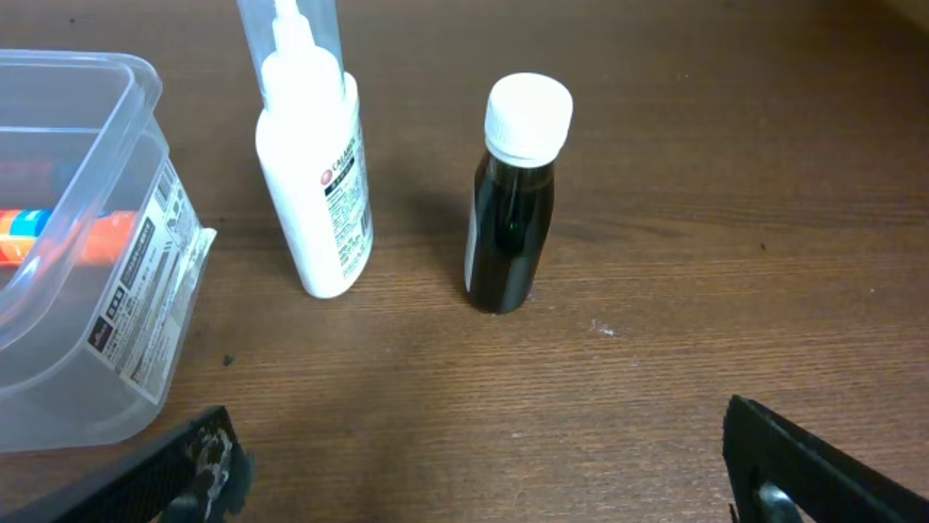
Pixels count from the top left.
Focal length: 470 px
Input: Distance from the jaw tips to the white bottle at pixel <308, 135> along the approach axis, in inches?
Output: approx. 3.9 in
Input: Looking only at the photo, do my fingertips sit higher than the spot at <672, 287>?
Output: nope
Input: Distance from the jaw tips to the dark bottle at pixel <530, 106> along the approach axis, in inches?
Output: approx. 3.9 in
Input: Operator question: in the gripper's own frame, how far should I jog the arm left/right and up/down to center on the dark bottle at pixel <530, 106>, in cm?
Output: 2.4 cm to the right and 5.2 cm up
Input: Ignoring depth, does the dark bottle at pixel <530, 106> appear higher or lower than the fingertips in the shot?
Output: higher
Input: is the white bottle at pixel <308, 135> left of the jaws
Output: yep
